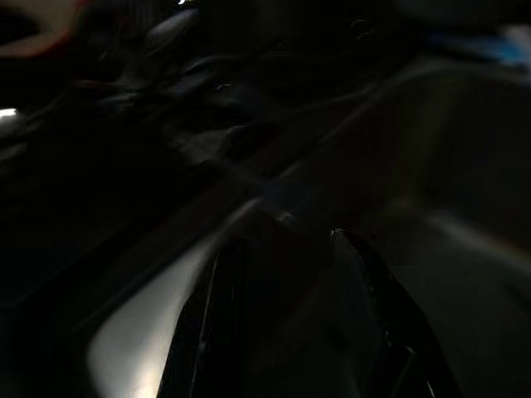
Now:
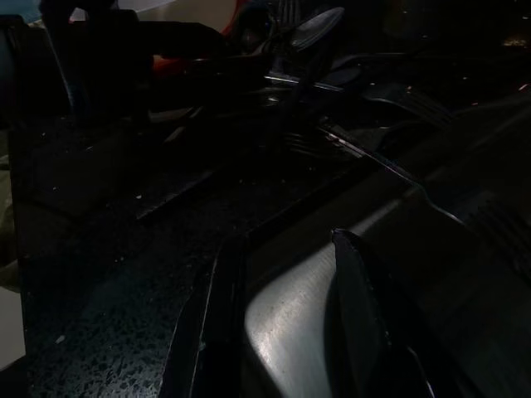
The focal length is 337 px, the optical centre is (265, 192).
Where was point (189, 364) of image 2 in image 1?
on the gripper
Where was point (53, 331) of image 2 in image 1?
out of view
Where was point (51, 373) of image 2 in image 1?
out of view
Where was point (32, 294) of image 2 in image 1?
out of view
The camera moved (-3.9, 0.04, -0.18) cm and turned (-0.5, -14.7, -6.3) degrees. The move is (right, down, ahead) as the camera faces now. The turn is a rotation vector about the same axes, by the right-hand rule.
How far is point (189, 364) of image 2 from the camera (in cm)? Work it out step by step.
Same point in image 1: it moves with the camera, so can't triangulate
Estimated depth ≈ 6.2 cm
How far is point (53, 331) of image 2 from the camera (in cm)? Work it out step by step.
Same point in image 1: out of view, so can't triangulate
Estimated depth ≈ 15.5 cm
